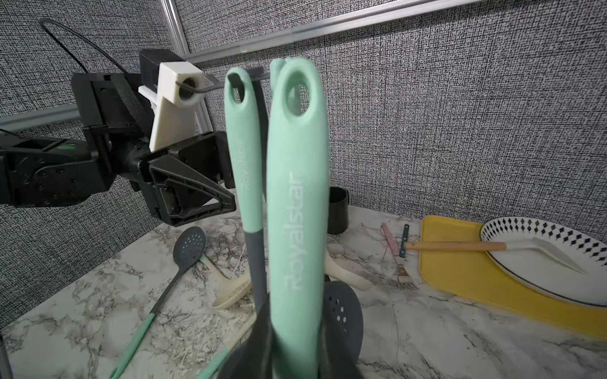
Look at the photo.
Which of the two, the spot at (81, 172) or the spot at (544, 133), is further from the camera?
the spot at (544, 133)

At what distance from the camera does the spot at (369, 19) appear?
460 mm

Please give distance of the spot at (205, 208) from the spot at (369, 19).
503 mm

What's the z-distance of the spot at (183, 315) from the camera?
461 mm

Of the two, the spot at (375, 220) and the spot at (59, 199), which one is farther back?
the spot at (375, 220)

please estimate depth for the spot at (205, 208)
201 mm

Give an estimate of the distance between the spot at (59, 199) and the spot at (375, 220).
636 mm

